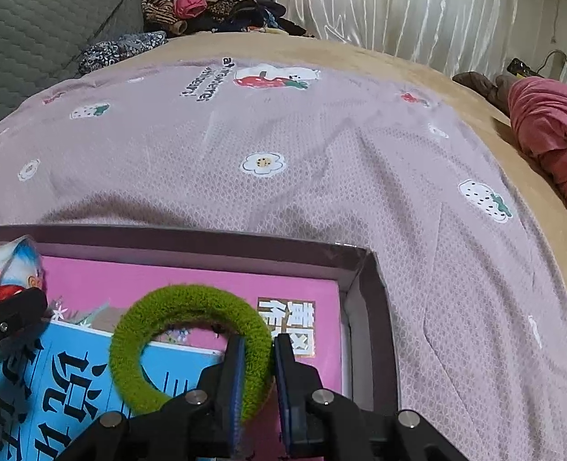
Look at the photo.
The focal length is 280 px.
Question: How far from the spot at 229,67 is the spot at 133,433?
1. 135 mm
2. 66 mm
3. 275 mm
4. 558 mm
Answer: 4

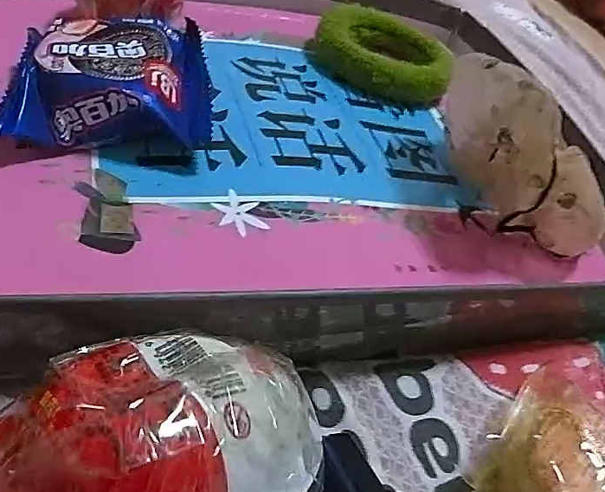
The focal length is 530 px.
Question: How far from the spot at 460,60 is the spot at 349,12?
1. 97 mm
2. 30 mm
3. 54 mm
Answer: 1

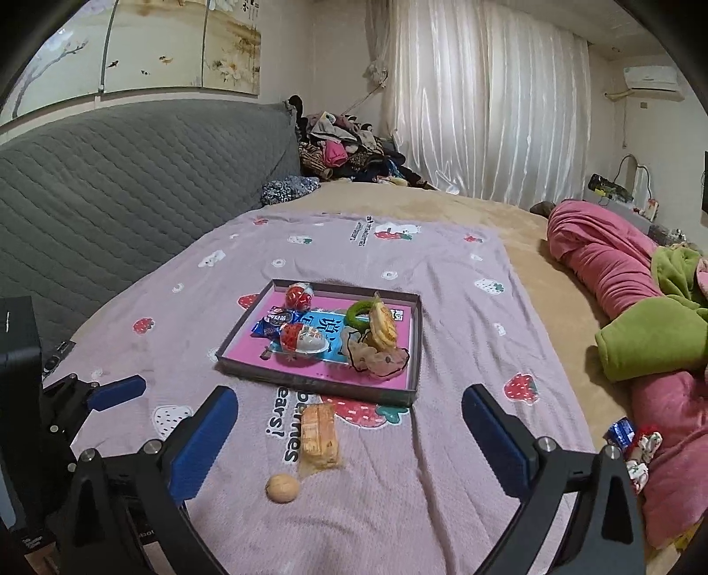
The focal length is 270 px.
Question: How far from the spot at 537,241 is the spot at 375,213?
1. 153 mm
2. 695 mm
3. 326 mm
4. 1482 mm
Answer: 2

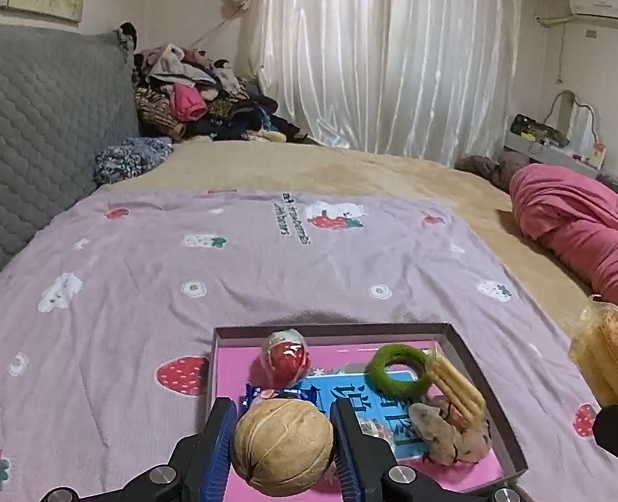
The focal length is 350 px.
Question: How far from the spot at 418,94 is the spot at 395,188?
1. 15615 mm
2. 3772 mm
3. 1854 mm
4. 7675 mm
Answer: 3

